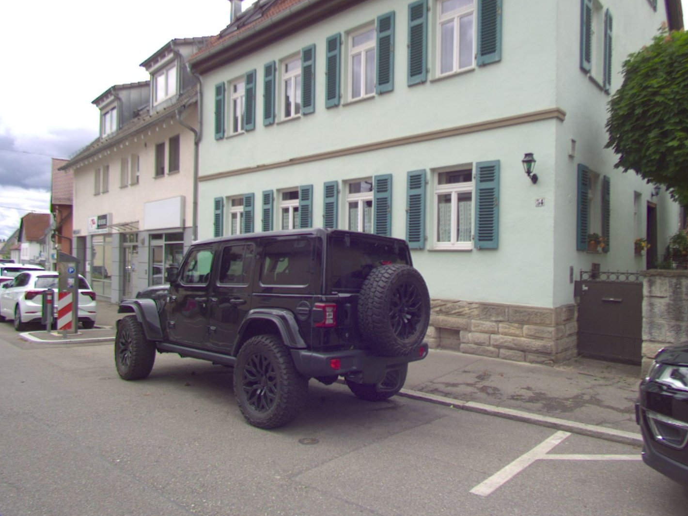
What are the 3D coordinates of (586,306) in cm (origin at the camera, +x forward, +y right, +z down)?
(767, 387, 75)

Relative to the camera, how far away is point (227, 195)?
42.5ft

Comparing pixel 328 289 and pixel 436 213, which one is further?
pixel 436 213

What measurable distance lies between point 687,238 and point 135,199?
1775 cm

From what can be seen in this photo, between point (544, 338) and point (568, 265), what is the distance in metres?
1.24

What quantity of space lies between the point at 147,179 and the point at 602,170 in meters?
14.2

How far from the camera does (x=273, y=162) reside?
11655mm

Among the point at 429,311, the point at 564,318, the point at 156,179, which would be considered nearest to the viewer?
the point at 429,311

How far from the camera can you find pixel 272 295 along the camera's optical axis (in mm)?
4756

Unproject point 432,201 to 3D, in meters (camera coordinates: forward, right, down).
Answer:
(8.64, 1.60, -0.99)

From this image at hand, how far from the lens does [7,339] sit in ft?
34.4

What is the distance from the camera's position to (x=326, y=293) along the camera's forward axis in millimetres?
4377

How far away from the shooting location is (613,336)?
743 cm

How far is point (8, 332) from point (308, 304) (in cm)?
1098

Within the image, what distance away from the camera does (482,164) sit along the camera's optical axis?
7863 millimetres

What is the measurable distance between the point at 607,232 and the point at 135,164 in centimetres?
1615

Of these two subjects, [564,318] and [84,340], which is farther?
[84,340]

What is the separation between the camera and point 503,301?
25.1 ft

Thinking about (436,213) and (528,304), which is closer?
(528,304)

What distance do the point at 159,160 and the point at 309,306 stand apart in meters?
14.2

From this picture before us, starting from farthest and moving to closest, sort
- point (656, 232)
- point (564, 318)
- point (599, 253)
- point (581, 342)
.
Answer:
point (656, 232) > point (599, 253) > point (581, 342) > point (564, 318)

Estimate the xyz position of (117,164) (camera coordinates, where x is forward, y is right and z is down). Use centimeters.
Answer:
(1934, -902, -362)

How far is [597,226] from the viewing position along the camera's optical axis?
28.8 feet
